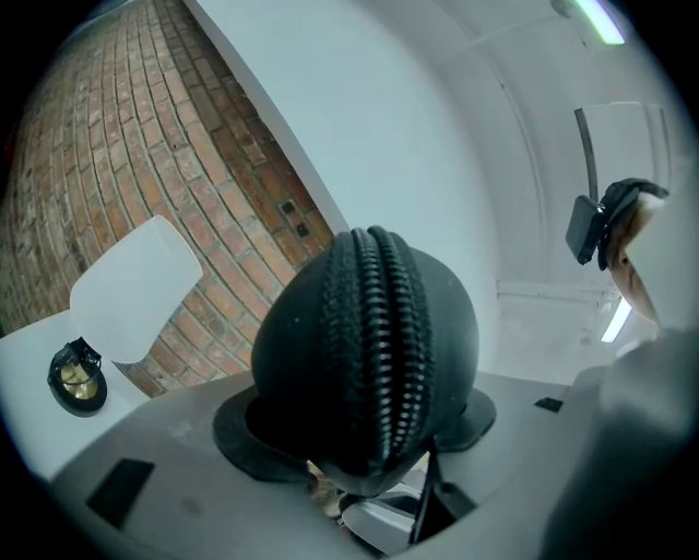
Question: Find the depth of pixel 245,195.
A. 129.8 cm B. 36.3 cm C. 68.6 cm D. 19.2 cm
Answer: B

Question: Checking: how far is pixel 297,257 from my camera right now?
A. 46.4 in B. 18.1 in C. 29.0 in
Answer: B

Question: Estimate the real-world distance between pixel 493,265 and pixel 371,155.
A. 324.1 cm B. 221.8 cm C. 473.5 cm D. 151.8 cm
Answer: D

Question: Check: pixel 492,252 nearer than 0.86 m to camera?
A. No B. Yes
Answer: A

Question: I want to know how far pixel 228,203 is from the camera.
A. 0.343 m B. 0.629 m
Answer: A

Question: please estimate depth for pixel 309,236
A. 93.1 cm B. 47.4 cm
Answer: B

